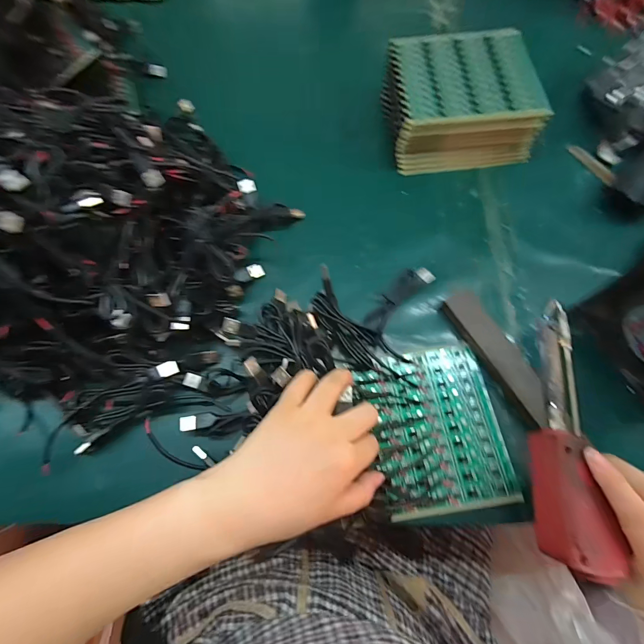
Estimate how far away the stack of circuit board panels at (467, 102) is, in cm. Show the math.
Edge pixels: (381, 102), (549, 102)
Actual size: about 20.4 cm
Size in pixels = 549 - 381 = 168 px
Focal length: about 340 px
Distance = focal length * actual size / size in pixels = 340 * 20.4 / 168 = 41.3 cm
